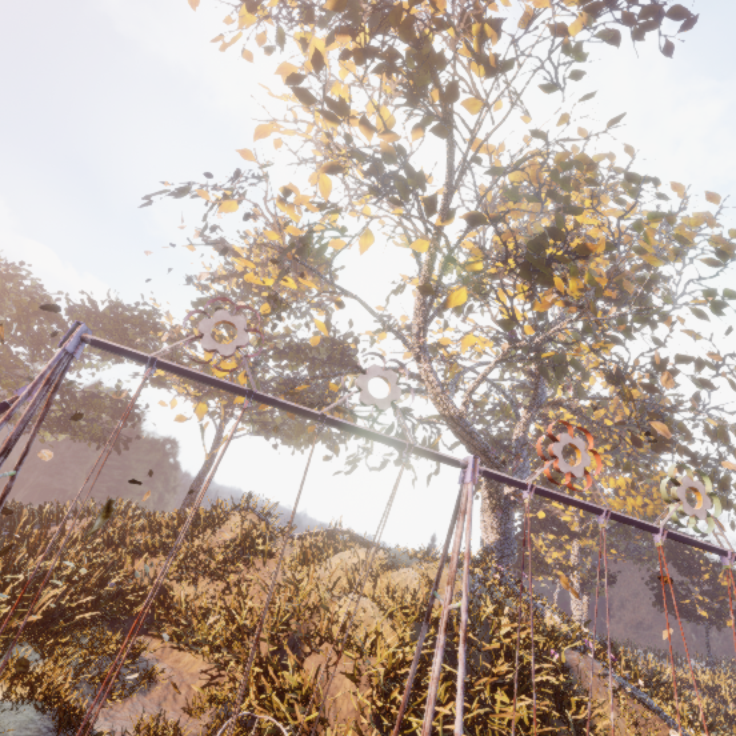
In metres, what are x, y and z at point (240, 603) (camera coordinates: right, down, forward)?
(-4.17, 7.73, 14.41)

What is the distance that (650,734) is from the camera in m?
13.2

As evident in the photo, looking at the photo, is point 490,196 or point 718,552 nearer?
point 718,552

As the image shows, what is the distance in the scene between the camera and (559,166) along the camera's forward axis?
1564 centimetres

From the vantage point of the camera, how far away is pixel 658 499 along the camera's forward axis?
3965 centimetres

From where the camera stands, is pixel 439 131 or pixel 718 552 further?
pixel 439 131

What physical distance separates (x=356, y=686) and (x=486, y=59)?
19.3m

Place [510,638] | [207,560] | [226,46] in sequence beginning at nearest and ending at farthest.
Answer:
1. [510,638]
2. [226,46]
3. [207,560]

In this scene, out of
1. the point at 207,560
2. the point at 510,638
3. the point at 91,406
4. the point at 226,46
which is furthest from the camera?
the point at 91,406

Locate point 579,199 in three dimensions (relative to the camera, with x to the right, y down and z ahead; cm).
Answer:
(1684, -1345, 3320)

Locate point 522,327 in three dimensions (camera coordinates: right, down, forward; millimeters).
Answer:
(6337, -1694, 17331)

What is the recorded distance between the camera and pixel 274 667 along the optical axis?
11.6m

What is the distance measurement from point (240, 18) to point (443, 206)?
10860 mm

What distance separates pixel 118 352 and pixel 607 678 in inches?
675

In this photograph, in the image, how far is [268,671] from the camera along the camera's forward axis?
478 inches

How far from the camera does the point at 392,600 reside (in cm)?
1361

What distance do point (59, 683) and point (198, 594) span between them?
6.84m

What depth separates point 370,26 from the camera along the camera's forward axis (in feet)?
41.4

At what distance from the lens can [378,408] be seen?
6.66 meters

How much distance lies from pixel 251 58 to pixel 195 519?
19871 millimetres

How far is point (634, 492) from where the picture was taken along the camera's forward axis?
125 ft

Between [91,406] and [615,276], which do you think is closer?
[615,276]

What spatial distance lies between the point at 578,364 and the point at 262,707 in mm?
18785
